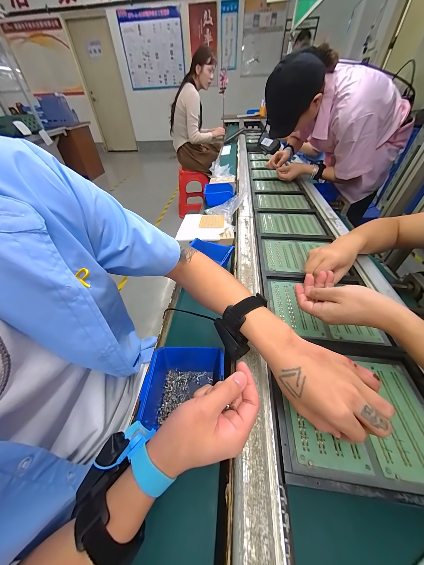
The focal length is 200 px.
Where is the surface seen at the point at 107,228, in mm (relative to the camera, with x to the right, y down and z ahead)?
(-134, -67, 253)

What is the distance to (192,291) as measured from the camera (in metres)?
0.357

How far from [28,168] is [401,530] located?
0.620 meters

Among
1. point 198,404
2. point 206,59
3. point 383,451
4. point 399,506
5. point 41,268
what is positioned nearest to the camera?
point 41,268

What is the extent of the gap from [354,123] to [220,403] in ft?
3.079

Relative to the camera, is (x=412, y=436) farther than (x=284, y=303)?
No

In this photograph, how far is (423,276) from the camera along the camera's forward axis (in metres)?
0.534

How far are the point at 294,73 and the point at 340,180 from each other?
425 mm

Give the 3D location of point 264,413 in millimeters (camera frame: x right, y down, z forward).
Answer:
(72, 180, 265)

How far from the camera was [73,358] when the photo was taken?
22.0 centimetres

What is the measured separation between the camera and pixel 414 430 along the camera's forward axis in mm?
259

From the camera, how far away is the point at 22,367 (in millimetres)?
183

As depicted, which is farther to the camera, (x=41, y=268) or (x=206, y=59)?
(x=206, y=59)

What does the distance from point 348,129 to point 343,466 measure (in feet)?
3.077

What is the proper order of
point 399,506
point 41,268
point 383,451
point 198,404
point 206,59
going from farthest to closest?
point 206,59 > point 399,506 > point 383,451 > point 198,404 > point 41,268

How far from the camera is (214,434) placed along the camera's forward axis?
0.620 ft

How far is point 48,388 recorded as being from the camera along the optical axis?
0.213m

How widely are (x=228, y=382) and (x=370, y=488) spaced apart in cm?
19.0

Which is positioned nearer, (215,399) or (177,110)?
(215,399)

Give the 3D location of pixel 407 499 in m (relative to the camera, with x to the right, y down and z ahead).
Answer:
(0.207, 0.231, 0.206)

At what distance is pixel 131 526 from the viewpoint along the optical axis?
168mm

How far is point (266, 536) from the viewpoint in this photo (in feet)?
0.607

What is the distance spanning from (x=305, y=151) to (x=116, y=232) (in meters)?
1.709
